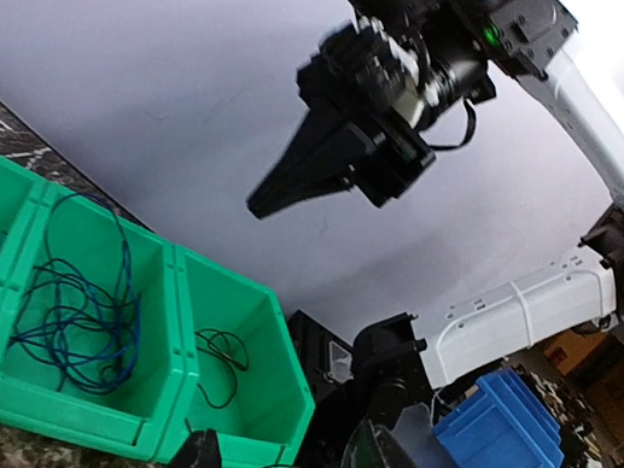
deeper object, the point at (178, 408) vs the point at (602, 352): the point at (602, 352)
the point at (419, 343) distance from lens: 13.6 inches
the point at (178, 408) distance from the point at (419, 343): 8.2 inches
